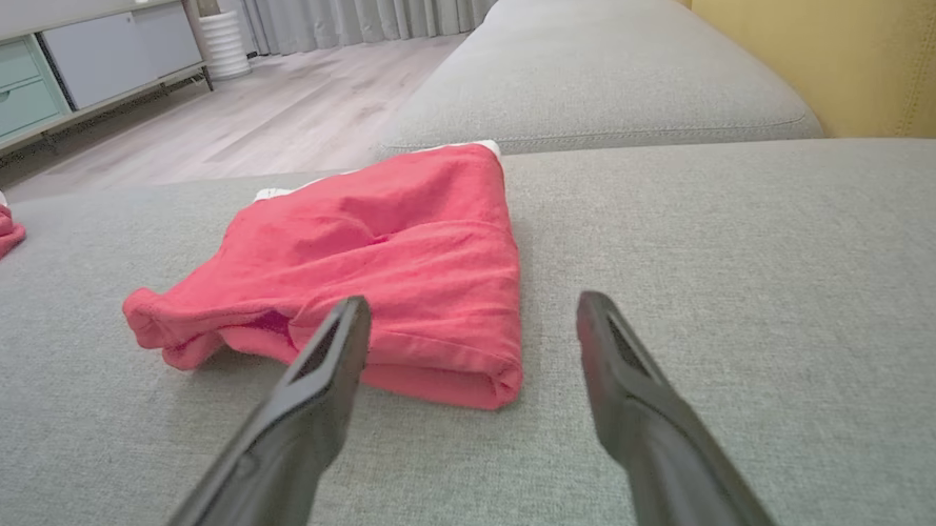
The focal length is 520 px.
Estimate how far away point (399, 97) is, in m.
2.251
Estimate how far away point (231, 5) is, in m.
3.627
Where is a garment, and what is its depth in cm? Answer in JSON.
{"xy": [393, 234], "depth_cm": 26.4}
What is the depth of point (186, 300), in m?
0.215
